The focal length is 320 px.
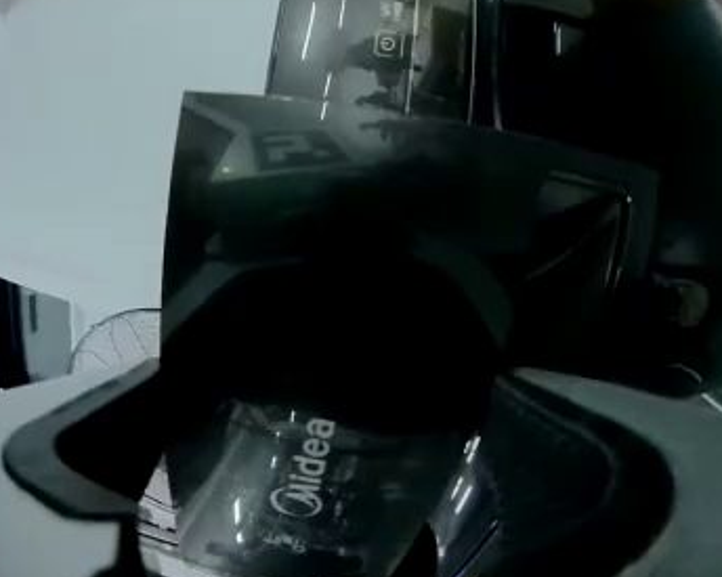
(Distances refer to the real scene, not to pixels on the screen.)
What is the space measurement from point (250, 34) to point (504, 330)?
46.09 inches

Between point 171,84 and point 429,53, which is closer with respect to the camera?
point 429,53

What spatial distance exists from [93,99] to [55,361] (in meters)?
1.229

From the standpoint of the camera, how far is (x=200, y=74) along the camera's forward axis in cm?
80.4

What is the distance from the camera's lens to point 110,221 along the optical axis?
2.866 ft

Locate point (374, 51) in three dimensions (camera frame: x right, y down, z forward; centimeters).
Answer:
(1.5, -17.0, 18.9)

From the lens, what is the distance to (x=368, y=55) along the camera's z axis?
19.0 cm

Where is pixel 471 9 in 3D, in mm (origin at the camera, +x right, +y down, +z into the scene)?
(98, -216, 189)

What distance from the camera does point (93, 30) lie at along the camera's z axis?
0.655 metres

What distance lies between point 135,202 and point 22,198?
0.528 metres

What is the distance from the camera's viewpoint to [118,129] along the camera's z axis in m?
0.792

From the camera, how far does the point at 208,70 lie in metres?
0.806

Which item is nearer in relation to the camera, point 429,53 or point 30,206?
point 429,53

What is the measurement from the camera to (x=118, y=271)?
3.033ft

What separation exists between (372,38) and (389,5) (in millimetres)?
35

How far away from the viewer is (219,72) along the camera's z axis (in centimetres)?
81.5

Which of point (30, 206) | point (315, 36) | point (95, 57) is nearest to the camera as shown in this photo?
point (315, 36)

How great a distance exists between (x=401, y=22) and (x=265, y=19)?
0.989 metres

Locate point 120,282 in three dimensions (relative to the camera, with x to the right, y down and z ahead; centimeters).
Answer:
(-83.4, 1.5, 93.5)

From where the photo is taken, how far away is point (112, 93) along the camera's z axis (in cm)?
75.0

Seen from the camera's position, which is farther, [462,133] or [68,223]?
[68,223]

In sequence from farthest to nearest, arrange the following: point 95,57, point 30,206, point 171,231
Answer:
1. point 30,206
2. point 95,57
3. point 171,231

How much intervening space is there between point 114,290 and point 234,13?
1.083 m
